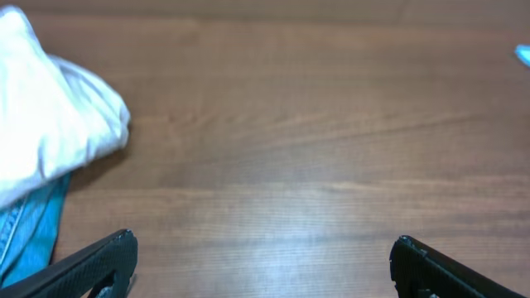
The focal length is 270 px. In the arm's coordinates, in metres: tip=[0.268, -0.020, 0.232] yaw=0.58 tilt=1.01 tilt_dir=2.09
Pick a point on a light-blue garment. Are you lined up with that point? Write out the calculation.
Light-blue garment: at (30, 218)
Where the gripper would land if lowered vertically: (244, 291)
Gap right in the picture ≈ -0.242 m
Gap up in the picture ≈ 0.067 m
Picture right, in the arm's axes = (cos(yaw), sin(yaw)) = (cos(0.58), sin(0.58)) = (0.836, 0.548)
Picture up, in the arm's axes = (-sin(yaw), cos(yaw)) = (-0.548, 0.836)
Move = gap right × picture right + gap up × picture up = -0.242 × (0.836, 0.548) + 0.067 × (-0.548, 0.836) = (-0.239, -0.077) m
New position = tip + move = (0.268, -0.020) + (-0.239, -0.077) = (0.029, -0.097) m
Length of the move = √((-0.239)² + (-0.077)²) = 0.251 m
Lined up (within 0.02 m)? 0.251 ≥ 0.02, so no
